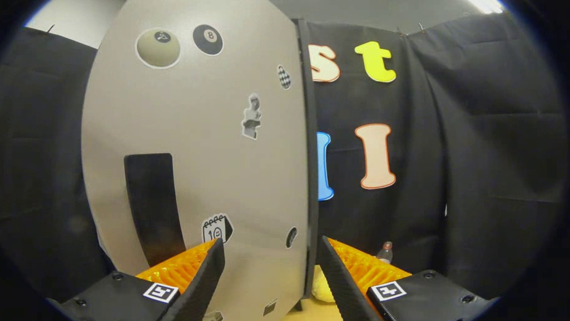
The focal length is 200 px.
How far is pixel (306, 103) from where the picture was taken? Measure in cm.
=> about 39.6 cm
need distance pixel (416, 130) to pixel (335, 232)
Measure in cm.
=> about 63.6 cm
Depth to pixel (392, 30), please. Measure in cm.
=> about 82.1 cm
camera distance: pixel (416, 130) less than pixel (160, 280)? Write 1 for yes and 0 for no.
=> 0
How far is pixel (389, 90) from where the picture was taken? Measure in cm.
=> about 80.1 cm
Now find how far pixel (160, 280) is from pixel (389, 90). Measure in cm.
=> about 101.4 cm
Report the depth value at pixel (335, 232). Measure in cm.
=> about 80.0 cm
